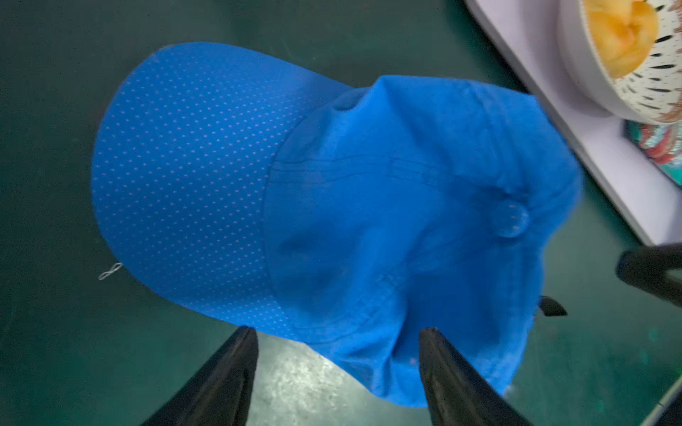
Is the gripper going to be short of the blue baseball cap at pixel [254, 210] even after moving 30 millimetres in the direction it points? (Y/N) Y.
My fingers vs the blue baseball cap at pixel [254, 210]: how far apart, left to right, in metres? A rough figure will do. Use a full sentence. I need to move sideways to line up with the blue baseball cap at pixel [254, 210], and the move is 0.04 metres to the left.
